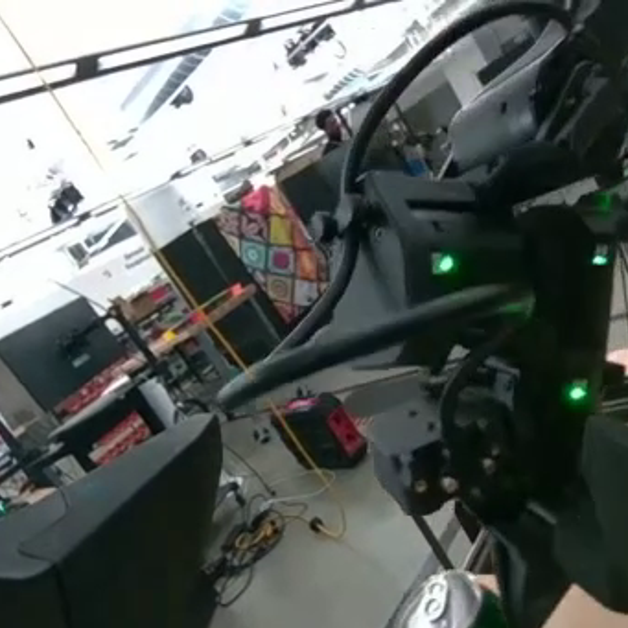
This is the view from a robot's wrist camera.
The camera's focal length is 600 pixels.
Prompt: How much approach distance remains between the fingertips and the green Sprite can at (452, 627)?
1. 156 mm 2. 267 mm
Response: 1

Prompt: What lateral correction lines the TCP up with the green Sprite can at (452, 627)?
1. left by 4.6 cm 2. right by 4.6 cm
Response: 2

